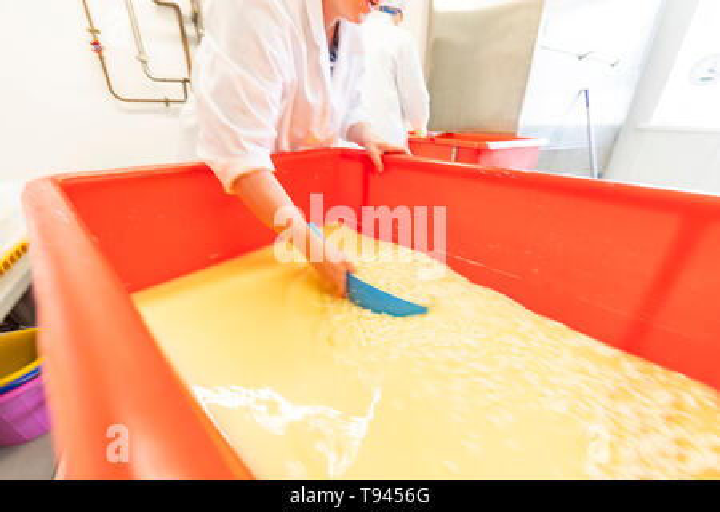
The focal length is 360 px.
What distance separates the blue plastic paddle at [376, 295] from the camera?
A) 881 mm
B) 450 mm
A
